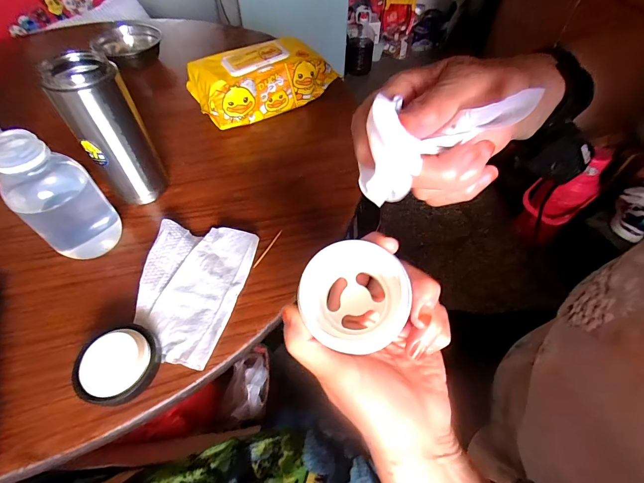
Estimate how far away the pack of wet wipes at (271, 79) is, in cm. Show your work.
Edge pixels: (194, 99), (331, 65)
Actual size ≈ 22.5 cm
Size in the image = sqrt((331 - 194)^2 + (99 - 65)^2) = 141 px
Focal length ≈ 330 px
Depth = focal length * actual size / size in the image = 330 * 22.5 / 141 = 52.7 cm
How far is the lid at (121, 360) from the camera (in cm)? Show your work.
Edge pixels: (74, 365), (159, 364)
Actual size ≈ 7.2 cm
Size in the image = sqrt((159 - 74)^2 + (365 - 364)^2) = 85 px
Depth = focal length * actual size / size in the image = 330 * 7.2 / 85 = 28.0 cm
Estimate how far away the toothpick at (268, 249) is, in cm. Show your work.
Edge pixels: (282, 230), (252, 269)
Actual size ≈ 5.4 cm
Size in the image = sqrt((282 - 252)^2 + (269 - 230)^2) = 49 px
Depth = focal length * actual size / size in the image = 330 * 5.4 / 49 = 36.4 cm
